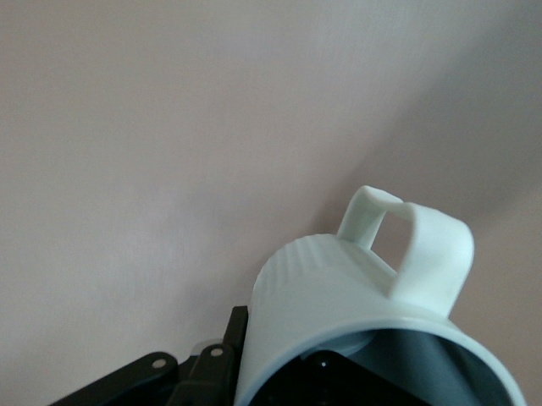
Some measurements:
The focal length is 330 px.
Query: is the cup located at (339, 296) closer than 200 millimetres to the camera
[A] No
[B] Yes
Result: B
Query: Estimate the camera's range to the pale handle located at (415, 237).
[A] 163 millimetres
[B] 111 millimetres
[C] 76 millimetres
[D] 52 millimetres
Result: B
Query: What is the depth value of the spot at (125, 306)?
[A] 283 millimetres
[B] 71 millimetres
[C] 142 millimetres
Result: A
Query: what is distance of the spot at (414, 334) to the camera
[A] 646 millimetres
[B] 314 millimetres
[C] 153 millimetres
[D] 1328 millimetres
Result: C
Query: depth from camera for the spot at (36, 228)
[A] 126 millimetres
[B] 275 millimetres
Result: B
